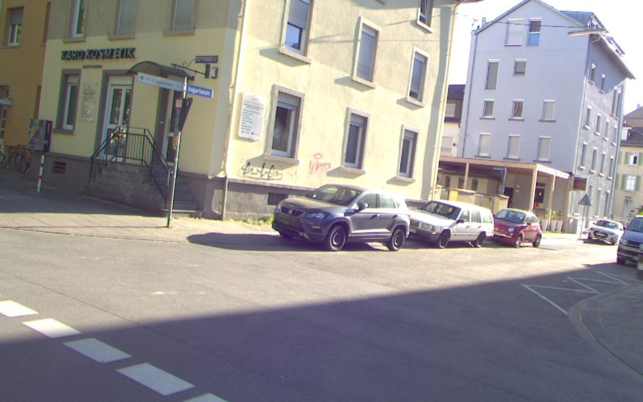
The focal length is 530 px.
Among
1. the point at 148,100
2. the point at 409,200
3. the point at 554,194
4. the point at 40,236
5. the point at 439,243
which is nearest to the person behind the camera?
the point at 40,236

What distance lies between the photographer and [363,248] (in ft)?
47.7

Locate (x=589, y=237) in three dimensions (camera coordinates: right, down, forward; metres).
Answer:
(17.59, 2.31, 32.80)

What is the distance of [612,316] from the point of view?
8.44 m

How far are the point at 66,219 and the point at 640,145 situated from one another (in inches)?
2504

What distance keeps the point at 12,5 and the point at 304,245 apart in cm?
1799

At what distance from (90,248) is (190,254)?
164 centimetres

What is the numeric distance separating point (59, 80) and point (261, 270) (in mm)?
13674

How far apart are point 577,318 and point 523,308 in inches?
36.0

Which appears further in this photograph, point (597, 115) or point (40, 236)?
point (597, 115)

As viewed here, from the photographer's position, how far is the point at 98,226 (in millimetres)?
11486

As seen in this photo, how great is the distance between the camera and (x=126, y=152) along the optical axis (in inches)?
646

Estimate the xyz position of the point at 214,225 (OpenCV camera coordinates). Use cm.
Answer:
(-266, 60, 1371)

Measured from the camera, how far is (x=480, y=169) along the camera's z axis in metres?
37.3

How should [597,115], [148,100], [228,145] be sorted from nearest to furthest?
[228,145] < [148,100] < [597,115]

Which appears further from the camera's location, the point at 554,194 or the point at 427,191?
the point at 554,194

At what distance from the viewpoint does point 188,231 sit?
487 inches

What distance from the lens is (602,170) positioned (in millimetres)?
41813

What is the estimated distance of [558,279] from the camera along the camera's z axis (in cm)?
1279

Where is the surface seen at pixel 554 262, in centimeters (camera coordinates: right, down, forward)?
(782, 199, 1689)

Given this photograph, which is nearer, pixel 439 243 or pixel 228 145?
pixel 228 145

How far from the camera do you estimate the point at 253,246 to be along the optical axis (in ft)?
39.7

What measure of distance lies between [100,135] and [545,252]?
16.8m
